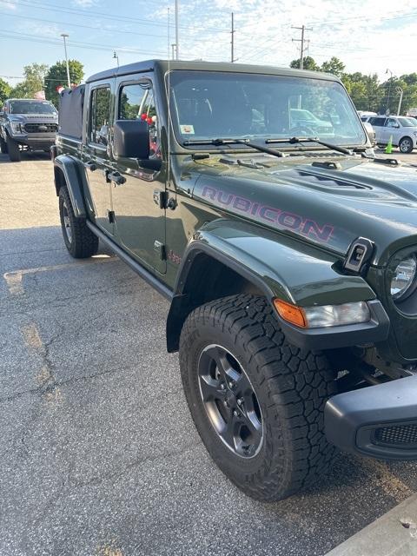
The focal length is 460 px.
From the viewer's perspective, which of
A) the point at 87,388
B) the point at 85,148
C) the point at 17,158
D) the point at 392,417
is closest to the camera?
the point at 392,417

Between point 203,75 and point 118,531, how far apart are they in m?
2.61

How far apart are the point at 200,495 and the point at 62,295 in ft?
9.22

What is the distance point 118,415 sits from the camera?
2.67 metres

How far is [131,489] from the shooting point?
2129 millimetres

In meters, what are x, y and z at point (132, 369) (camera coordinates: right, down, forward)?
(-0.53, 0.63, 3.16)

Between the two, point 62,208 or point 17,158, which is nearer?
point 62,208

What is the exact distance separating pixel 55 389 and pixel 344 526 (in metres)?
1.87

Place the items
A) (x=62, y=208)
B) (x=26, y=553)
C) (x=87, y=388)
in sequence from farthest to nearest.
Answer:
(x=62, y=208)
(x=87, y=388)
(x=26, y=553)

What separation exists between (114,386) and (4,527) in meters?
1.12

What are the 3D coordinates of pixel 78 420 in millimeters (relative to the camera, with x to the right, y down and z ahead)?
(-747, 817, 2627)

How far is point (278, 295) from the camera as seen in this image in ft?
5.24

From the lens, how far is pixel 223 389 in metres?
2.13

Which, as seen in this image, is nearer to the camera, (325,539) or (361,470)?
(325,539)

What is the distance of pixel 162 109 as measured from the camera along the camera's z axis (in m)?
2.79

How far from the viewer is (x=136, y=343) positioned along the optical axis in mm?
3510

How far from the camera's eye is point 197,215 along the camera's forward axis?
254 centimetres

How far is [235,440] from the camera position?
2133 millimetres

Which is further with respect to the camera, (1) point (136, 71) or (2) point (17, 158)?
(2) point (17, 158)

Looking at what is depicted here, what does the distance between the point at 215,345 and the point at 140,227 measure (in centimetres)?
155

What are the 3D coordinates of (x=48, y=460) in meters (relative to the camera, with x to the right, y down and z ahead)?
(-0.81, 0.92, 2.31)

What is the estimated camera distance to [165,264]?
3035 millimetres

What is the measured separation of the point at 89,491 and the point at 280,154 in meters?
2.14
